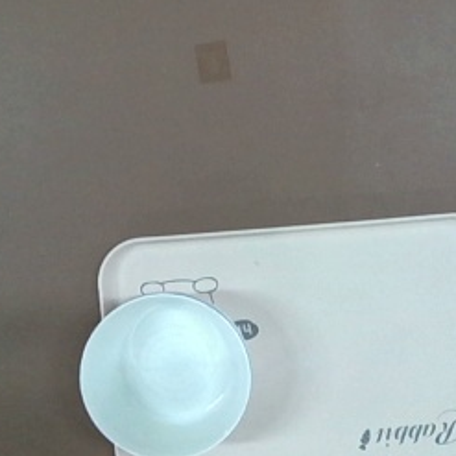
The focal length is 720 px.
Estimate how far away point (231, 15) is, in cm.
54.1
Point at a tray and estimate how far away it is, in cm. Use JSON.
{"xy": [368, 322], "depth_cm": 55.8}
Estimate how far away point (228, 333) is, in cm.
51.5
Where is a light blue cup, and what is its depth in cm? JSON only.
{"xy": [163, 364], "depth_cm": 54.1}
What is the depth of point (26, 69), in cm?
54.0
